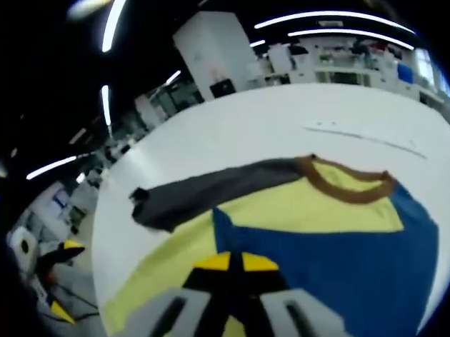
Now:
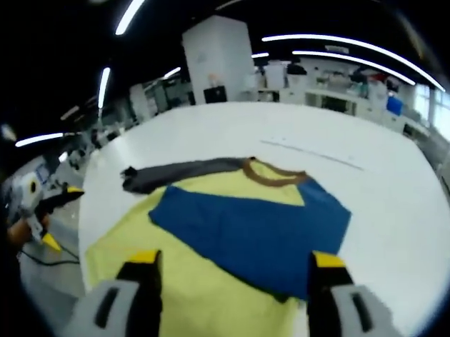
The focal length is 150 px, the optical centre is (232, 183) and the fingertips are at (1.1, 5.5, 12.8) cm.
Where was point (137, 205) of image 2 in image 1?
[154, 252]
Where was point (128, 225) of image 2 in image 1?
[146, 283]
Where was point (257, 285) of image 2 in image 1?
out of view
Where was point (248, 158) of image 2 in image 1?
[308, 158]
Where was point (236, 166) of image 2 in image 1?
[293, 173]
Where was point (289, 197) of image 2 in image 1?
[386, 220]
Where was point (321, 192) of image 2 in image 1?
[411, 202]
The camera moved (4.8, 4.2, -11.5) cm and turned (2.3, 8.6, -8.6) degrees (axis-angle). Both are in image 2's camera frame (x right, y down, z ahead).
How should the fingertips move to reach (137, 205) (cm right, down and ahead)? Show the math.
Same point in image 1: (154, 252)
Lens distortion: too large to triangulate
Depth by eye: about 26.9 cm
Right of the camera: about -20.0 cm
Down from the camera: about 4.7 cm
From the fingertips = (right, down, depth) - fingertips = (-20.0, 4.7, 26.9) - (1.1, 5.5, 12.8) = (-21.1, -0.8, 14.1) cm
Would closing now pinch that exact spot? no
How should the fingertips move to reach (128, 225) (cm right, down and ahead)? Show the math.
Same point in image 1: (146, 283)
Lens distortion: too large to triangulate
Depth by eye: about 23.8 cm
Right of the camera: about -20.7 cm
Down from the camera: about 8.4 cm
From the fingertips = (right, down, depth) - fingertips = (-20.7, 8.4, 23.8) - (1.1, 5.5, 12.8) = (-21.8, 2.9, 11.0) cm
Would closing now pinch that exact spot? no
